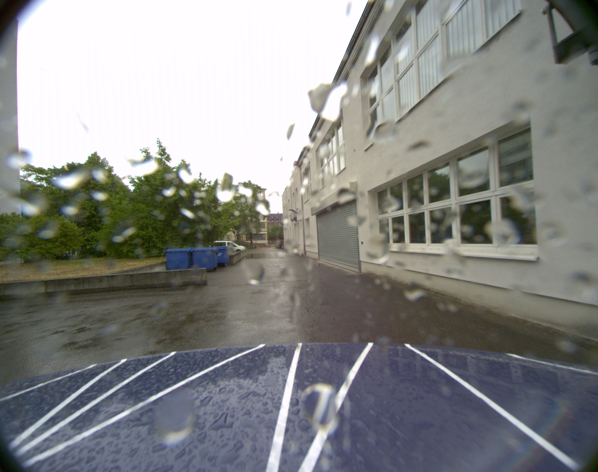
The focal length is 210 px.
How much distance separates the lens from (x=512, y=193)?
3.50 metres

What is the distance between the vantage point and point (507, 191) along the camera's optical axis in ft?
11.8

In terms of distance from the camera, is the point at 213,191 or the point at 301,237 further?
the point at 301,237

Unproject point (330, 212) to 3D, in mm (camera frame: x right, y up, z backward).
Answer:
(1703, 1468, -11843)

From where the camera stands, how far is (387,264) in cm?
666

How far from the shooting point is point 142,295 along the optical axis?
6566 millimetres

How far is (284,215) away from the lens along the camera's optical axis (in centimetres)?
3354

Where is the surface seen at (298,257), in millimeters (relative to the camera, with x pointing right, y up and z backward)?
(-150, -1820, -19758)

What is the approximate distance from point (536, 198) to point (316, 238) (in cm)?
1252

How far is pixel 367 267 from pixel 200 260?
334 inches

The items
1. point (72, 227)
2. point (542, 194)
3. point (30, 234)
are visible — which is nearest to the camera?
point (542, 194)

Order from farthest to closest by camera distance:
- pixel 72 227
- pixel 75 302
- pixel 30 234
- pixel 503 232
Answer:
pixel 72 227, pixel 30 234, pixel 75 302, pixel 503 232

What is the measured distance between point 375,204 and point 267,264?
944 centimetres

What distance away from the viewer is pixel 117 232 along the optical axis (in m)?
13.2

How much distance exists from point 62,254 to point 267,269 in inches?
584

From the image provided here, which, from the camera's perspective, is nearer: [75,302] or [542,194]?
[542,194]

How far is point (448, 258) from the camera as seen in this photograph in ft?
14.4

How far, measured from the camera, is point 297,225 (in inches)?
865

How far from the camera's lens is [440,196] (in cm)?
847

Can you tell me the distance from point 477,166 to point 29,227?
21.0m

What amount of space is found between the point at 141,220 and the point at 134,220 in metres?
1.44

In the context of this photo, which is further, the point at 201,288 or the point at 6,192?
the point at 6,192

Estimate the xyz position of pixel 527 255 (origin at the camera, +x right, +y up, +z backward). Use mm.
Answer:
(3594, -265, -3318)
